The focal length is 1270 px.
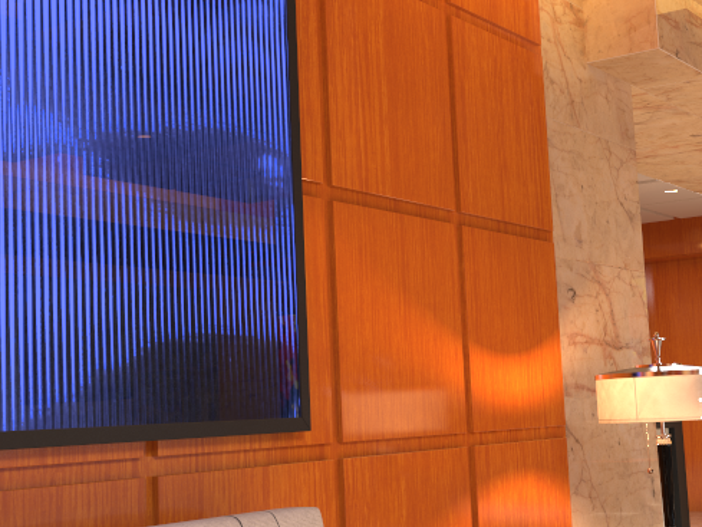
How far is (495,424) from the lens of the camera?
15.4 feet

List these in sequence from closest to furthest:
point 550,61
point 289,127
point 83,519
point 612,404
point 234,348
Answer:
point 83,519 → point 234,348 → point 289,127 → point 612,404 → point 550,61

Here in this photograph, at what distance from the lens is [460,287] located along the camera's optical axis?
463 cm

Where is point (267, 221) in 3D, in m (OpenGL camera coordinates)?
(-0.24, 0.12, -3.64)

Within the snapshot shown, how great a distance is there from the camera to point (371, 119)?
423 cm

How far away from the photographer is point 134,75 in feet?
10.7

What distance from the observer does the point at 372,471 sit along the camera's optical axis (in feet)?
13.2

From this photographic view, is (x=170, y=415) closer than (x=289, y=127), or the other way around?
(x=170, y=415)

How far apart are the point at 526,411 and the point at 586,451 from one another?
64cm

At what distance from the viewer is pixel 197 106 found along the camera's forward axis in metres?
3.44

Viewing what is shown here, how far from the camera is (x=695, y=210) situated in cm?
1186

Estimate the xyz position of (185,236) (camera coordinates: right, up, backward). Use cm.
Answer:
(-43, 7, -335)

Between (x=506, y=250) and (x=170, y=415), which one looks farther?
(x=506, y=250)

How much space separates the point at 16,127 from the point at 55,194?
18 cm

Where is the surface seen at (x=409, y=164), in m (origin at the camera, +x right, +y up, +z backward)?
(0.20, 0.34, -4.40)

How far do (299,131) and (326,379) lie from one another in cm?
76

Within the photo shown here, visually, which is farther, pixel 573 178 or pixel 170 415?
pixel 573 178

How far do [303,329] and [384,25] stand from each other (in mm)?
1221

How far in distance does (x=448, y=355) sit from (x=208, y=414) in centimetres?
133

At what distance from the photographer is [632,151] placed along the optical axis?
6182 mm

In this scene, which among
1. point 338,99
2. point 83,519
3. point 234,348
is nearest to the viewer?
point 83,519

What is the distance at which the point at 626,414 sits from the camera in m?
4.35

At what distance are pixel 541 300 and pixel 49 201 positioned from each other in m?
2.60
